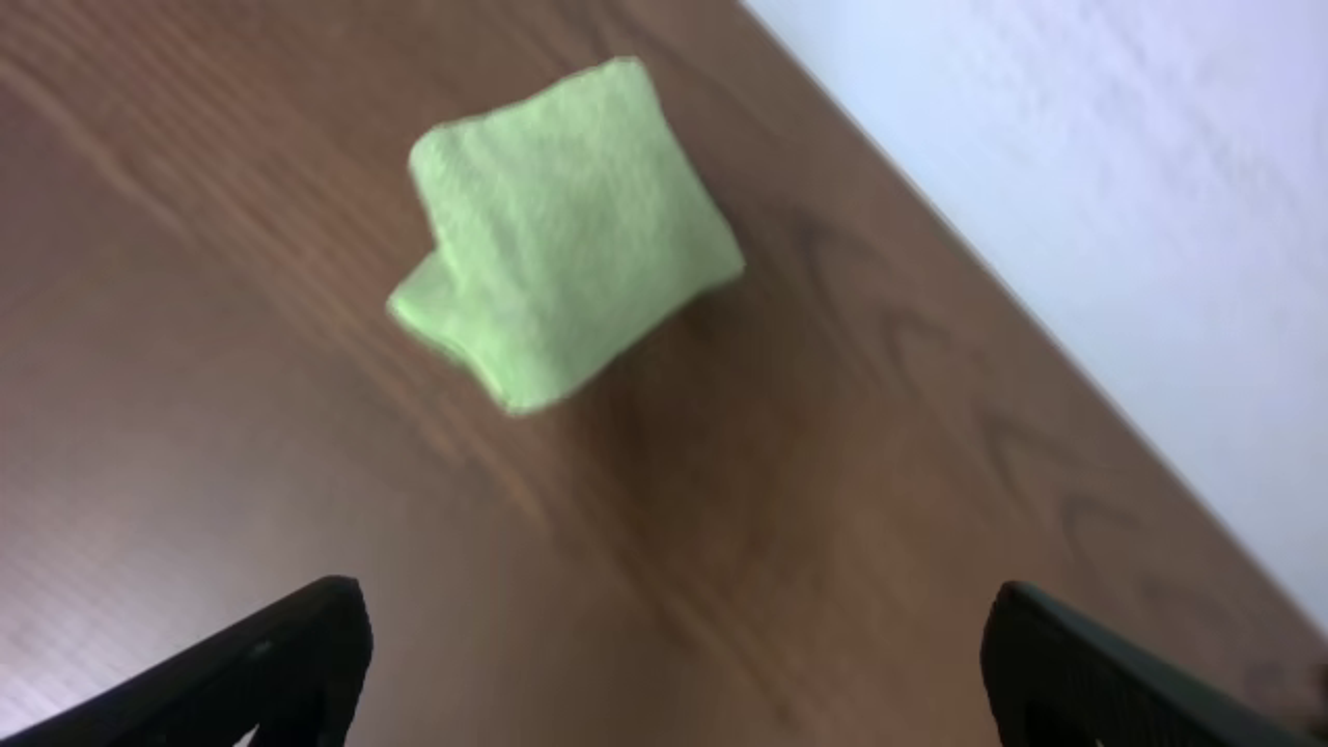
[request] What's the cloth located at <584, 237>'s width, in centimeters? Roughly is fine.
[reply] roughly 17 centimeters
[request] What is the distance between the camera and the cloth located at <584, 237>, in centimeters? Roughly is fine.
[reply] Roughly 35 centimeters from the viewpoint.
